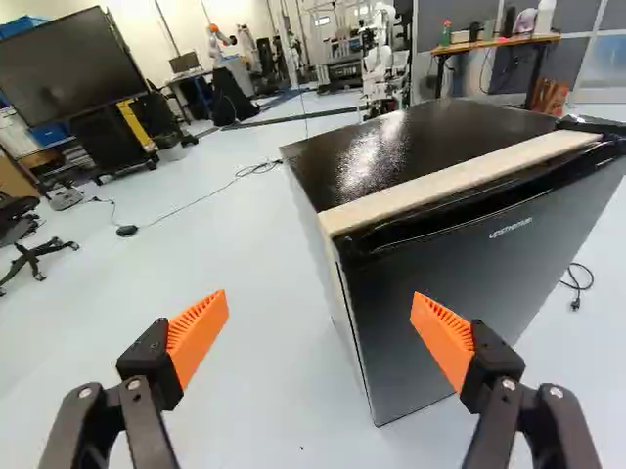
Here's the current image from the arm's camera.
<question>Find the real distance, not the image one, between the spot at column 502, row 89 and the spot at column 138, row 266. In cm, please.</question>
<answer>It comes to 403.7 centimeters.</answer>
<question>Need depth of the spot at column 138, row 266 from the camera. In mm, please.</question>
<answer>Looks like 1675 millimeters.</answer>
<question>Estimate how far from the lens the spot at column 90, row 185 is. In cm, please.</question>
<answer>Maybe 361.4 centimeters.</answer>
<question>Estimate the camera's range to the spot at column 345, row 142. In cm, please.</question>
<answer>It's about 49.9 centimeters away.</answer>
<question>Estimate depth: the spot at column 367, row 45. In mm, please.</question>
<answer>Looks like 2224 millimeters.</answer>
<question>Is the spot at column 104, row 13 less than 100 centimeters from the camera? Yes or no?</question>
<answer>no</answer>
